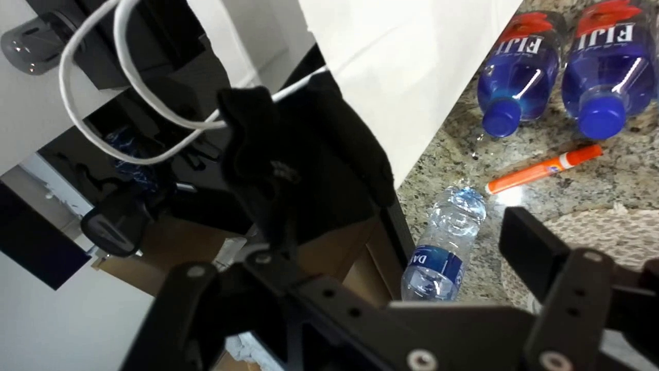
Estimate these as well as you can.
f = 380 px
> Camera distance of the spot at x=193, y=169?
3106 mm.
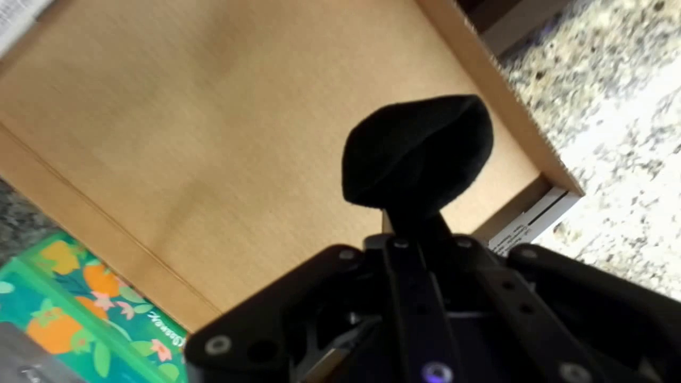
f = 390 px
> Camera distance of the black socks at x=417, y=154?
133 mm.
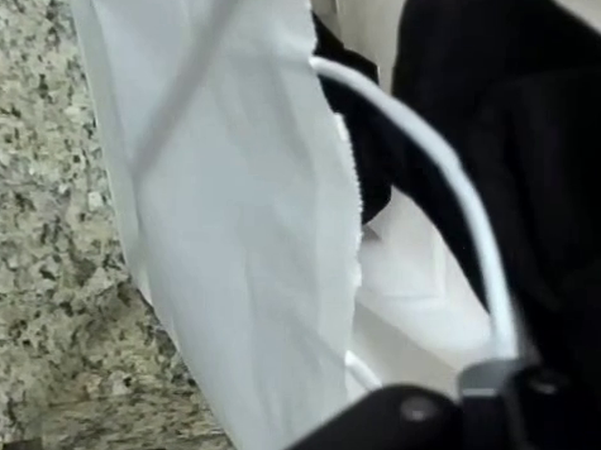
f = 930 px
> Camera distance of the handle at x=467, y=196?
142 mm.
